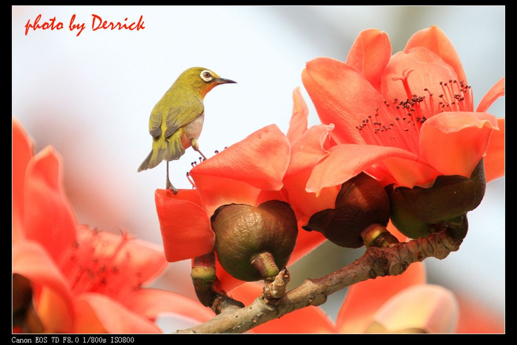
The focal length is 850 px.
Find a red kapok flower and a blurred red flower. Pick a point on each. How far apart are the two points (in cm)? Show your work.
Red kapok flower: at (370, 307), depth: about 60.2 cm
Blurred red flower: at (80, 257), depth: about 56.6 cm
Gap in the image plane: about 20.1 cm
Depth gap = 60.2 - 56.6 = 3.6 cm
Distance = sqrt(gap in the image plane^2 + depth gap^2) = sqrt(20.1^2 + 3.6^2) = 20.4 cm
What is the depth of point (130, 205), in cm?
67.5
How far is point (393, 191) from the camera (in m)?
0.48
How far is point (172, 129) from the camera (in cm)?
53.2
